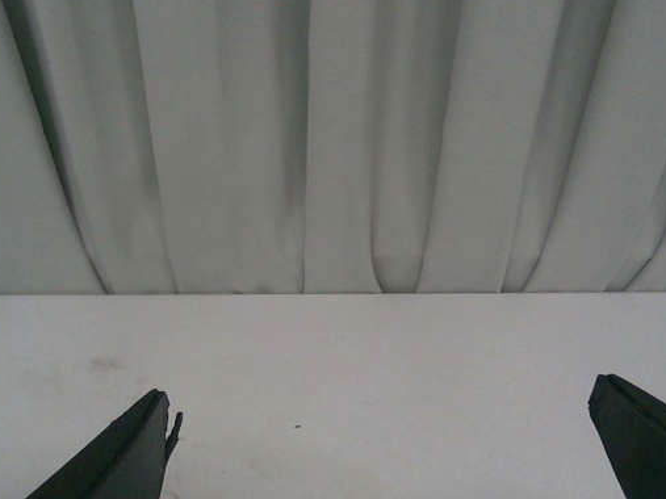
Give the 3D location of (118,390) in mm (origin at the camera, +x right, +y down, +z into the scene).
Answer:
(-194, 128, 462)

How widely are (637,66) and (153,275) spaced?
0.51 meters

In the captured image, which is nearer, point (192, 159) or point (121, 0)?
point (121, 0)

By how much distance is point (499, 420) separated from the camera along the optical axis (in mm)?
433

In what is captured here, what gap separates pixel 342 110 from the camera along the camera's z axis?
1.504 ft

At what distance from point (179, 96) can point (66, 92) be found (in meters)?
0.10

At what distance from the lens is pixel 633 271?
592 mm

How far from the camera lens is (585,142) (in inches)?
18.94

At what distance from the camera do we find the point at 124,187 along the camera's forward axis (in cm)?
51.6

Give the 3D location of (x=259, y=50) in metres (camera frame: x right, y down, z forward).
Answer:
(-0.062, -0.165, 0.441)

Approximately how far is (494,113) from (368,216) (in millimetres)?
150

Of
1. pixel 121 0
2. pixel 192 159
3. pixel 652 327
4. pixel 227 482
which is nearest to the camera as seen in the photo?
pixel 227 482

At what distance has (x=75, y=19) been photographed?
0.42m

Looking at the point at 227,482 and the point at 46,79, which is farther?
the point at 46,79

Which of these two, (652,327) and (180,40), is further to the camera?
(652,327)

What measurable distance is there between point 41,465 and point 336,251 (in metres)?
0.33

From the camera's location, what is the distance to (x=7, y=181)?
1.635ft

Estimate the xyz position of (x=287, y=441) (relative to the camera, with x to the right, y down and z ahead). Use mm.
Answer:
(-37, 154, 411)

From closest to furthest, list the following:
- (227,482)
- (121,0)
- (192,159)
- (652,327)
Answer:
(227,482) → (121,0) → (192,159) → (652,327)

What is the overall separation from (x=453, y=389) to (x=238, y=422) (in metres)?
0.19

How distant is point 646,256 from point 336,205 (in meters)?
0.35

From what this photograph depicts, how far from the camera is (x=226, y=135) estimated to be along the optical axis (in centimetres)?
47.5

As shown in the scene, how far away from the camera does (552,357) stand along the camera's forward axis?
0.51m
